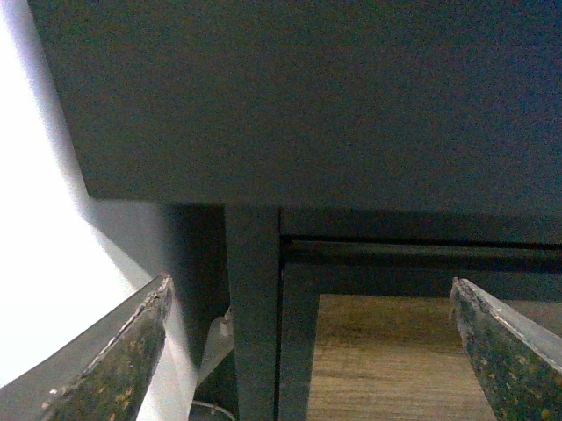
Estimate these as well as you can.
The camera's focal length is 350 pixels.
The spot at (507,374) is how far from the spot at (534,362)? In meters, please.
0.009 m

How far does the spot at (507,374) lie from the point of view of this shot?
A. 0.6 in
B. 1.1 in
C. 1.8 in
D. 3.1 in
D

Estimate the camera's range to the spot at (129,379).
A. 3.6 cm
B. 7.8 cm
B

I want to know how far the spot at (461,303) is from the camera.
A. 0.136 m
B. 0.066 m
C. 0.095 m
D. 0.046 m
C

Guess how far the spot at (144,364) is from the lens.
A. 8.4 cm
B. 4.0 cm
A

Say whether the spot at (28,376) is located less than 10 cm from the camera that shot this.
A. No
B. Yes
B

